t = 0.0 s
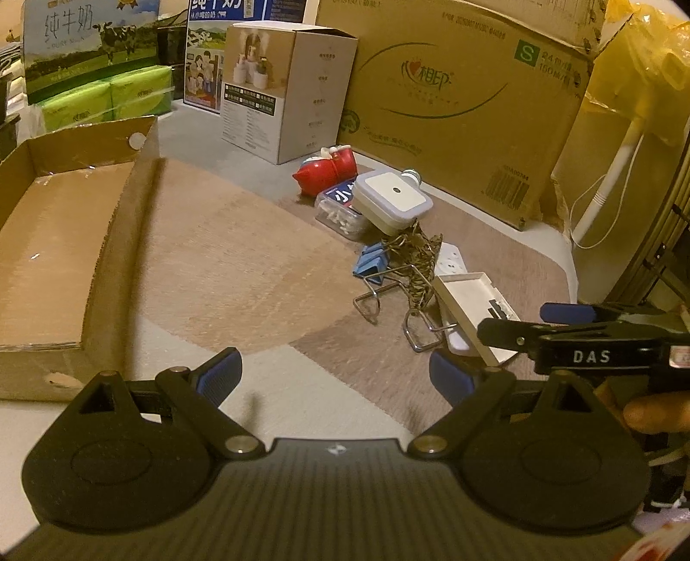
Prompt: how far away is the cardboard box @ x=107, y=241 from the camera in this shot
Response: About 16.6 centimetres from the camera.

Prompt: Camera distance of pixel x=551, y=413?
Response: Approximately 6.0 centimetres.

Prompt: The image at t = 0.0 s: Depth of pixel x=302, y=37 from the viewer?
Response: 29.3 centimetres, roughly.

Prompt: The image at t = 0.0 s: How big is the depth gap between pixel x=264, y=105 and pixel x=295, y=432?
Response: by 18.4 centimetres

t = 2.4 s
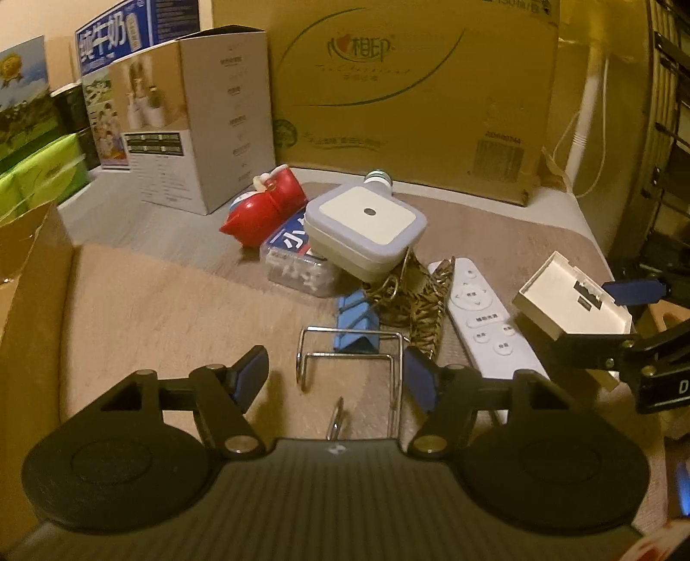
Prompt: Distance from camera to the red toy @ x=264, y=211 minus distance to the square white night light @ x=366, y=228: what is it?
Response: The red toy @ x=264, y=211 sits 4.6 centimetres further back.

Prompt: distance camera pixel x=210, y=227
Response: It's roughly 28.8 centimetres from the lens.

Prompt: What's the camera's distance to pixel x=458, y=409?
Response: Close to 7.4 centimetres.

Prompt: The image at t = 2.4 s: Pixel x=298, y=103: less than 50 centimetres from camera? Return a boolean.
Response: True

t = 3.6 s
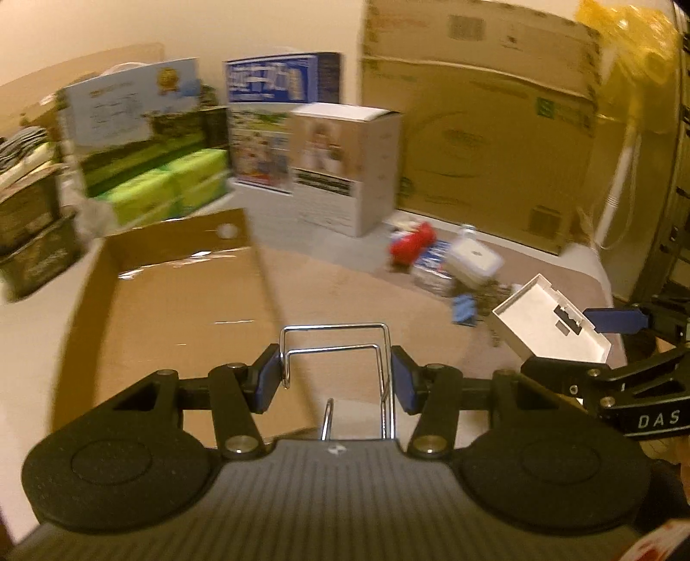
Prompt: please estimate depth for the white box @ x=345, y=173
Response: 43.5 centimetres from the camera.

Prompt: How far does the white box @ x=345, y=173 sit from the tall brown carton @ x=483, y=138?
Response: Straight line: 22.4 centimetres.

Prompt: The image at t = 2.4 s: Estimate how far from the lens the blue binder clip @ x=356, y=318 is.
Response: I'd estimate 18.7 centimetres.

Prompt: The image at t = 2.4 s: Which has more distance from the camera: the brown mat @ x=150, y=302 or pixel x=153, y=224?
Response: Pixel x=153, y=224.

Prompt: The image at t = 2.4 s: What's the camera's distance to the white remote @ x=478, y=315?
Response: Roughly 18.8 centimetres.

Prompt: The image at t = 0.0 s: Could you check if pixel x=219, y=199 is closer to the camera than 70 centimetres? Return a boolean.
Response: True

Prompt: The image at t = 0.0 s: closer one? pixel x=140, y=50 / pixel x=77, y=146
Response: Going with pixel x=77, y=146.

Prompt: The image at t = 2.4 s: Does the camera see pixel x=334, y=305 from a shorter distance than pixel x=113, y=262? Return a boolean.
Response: True

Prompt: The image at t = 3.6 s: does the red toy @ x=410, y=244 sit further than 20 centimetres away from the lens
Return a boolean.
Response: True

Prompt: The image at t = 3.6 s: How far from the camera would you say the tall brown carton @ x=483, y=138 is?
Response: Its depth is about 42.7 centimetres.

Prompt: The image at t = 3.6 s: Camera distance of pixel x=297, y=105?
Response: Maybe 50.0 centimetres.

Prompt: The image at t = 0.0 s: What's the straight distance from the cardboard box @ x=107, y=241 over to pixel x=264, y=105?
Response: I'd say 27.5 centimetres.

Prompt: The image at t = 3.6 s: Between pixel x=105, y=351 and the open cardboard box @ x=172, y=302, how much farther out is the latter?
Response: About 7.3 centimetres further away.

